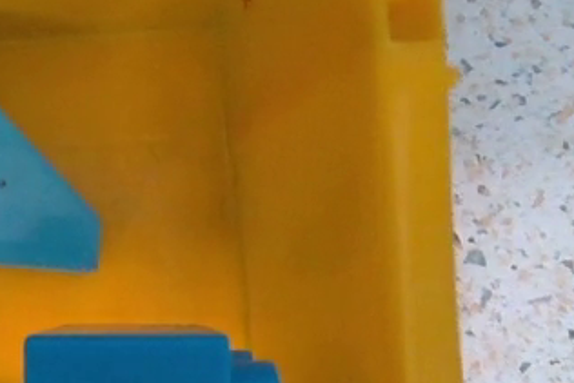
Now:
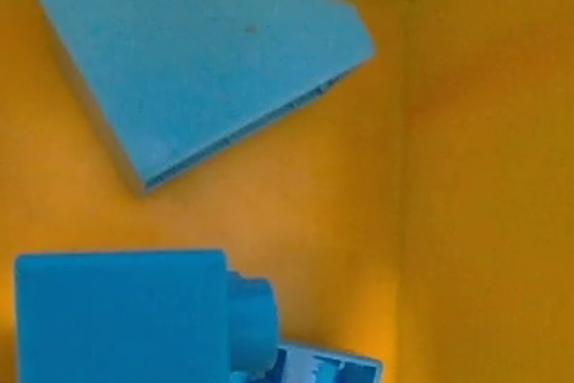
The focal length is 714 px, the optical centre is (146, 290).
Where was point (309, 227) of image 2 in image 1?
[156, 251]
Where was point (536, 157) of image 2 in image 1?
[313, 172]
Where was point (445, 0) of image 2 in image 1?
[238, 23]
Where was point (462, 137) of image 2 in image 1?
[267, 153]
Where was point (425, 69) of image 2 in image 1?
[237, 88]
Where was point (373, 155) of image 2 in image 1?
[208, 173]
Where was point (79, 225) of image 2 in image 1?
out of view
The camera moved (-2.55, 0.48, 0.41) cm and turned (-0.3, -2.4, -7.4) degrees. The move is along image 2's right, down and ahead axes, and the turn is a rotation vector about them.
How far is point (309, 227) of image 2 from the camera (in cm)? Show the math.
In image 1: (156, 251)
Lens distortion: small
Without the rotation = (156, 251) rotated by (0.3, 2.4, 7.4) degrees = (191, 251)
Disparity in x = 191 - 309 = -118 px
Pixels from centre = 191 - 146 = 45 px
Depth = (focal length * move right - pixels from centre * move ahead) / disparity = (714 * (-2.55) - 45 * 0.41) / (-118) = (-1820.7 - 18.45) / (-118) = -1839.15 / (-118) = 15.6 cm
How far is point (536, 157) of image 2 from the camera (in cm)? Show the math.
In image 1: (313, 172)
Lens distortion: small
Without the rotation = (313, 172) rotated by (0.3, 2.4, 7.4) degrees = (359, 192)
Disparity in x = 359 - 536 = -177 px
Pixels from centre = 359 - 146 = 213 px
Depth = (focal length * move right - pixels from centre * move ahead) / disparity = (714 * (-2.55) - 213 * 0.41) / (-177) = (-1820.7 - 87.33) / (-177) = -1908.03 / (-177) = 10.8 cm
